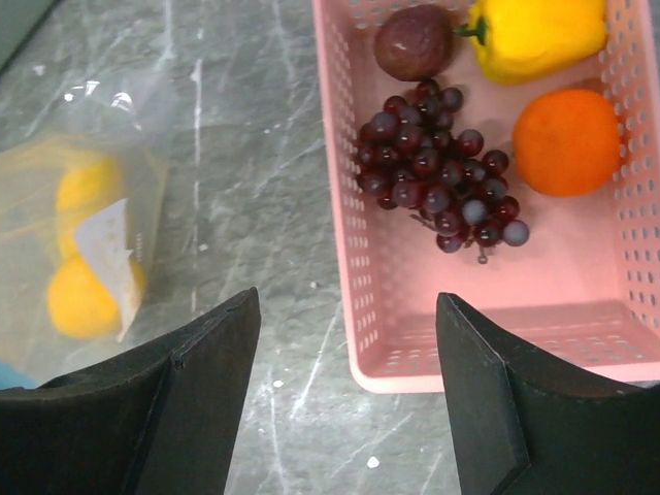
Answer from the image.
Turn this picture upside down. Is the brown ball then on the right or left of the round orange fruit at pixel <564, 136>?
Right
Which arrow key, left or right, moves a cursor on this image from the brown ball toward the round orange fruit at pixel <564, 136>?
Right
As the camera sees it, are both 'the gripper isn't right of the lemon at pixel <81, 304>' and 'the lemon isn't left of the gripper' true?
No
